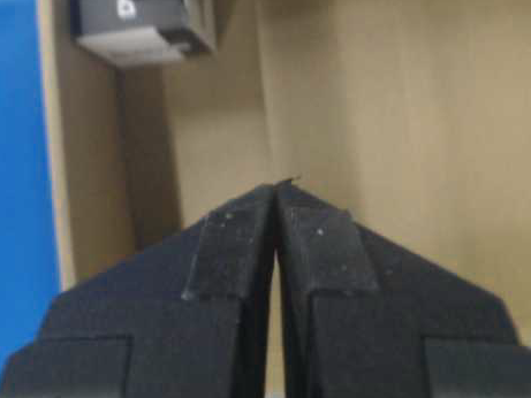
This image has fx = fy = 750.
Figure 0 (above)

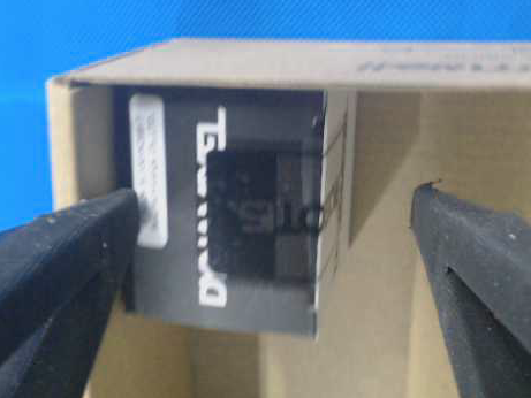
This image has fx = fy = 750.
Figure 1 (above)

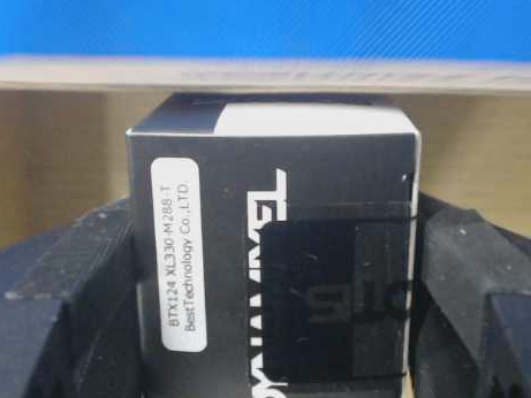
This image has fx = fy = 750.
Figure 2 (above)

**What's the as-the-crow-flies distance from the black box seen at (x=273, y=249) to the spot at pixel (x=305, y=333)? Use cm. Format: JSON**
{"answer_cm": 1.6}

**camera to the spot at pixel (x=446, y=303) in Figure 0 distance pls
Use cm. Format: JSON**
{"answer_cm": 8.9}

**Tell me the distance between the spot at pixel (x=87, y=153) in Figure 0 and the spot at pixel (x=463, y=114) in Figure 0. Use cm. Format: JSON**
{"answer_cm": 16.8}

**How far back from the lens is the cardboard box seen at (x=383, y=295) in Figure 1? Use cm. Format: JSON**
{"answer_cm": 23.1}

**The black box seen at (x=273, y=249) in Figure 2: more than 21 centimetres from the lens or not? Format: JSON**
{"answer": false}

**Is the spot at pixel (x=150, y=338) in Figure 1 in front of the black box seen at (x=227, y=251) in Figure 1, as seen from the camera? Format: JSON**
{"answer": false}

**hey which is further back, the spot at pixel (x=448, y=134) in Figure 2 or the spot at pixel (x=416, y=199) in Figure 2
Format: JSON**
{"answer": "spot at pixel (x=448, y=134) in Figure 2"}

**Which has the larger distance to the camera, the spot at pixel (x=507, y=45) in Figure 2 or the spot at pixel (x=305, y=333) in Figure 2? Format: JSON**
{"answer": "spot at pixel (x=507, y=45) in Figure 2"}

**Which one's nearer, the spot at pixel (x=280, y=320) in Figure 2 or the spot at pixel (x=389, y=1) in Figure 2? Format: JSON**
{"answer": "spot at pixel (x=280, y=320) in Figure 2"}

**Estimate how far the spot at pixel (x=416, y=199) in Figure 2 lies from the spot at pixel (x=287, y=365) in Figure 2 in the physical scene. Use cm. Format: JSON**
{"answer_cm": 3.5}

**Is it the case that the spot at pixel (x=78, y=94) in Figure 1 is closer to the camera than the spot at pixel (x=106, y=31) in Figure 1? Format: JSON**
{"answer": true}

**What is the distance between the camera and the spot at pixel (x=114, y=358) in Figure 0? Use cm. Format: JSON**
{"answer_cm": 8.0}

